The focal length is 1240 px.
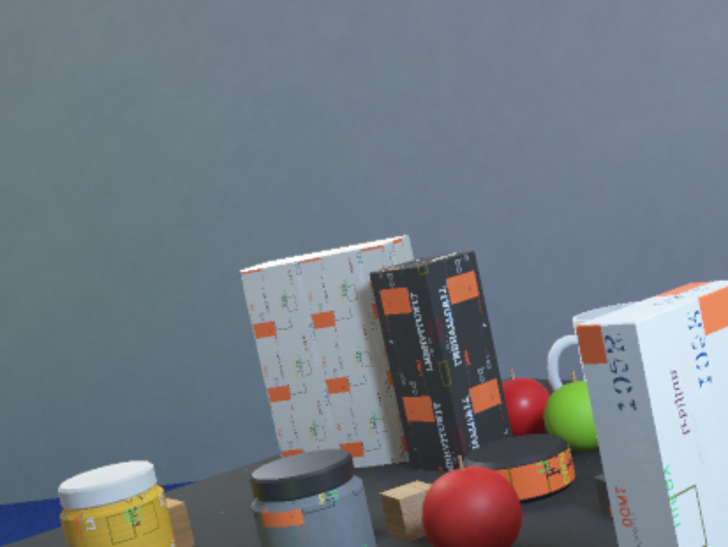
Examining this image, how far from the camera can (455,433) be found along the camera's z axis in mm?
1075

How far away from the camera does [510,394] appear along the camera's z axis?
1.13 m

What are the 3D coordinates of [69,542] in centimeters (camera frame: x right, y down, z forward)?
(-19.9, 18.2, 83.7)

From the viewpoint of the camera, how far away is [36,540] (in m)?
1.17

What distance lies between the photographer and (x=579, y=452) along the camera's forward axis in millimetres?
1061

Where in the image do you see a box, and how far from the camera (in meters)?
(693,475), 0.587 meters

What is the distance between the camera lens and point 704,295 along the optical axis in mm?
604

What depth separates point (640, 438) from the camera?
0.58m

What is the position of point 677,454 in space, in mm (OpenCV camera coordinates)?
(147, 85, 581)

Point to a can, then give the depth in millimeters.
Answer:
(527, 464), 937 millimeters

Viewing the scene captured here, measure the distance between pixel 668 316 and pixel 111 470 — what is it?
0.44 metres

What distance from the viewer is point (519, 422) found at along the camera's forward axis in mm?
1123

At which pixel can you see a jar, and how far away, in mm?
[312,524], 766 mm

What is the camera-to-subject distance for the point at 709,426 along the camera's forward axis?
598 millimetres
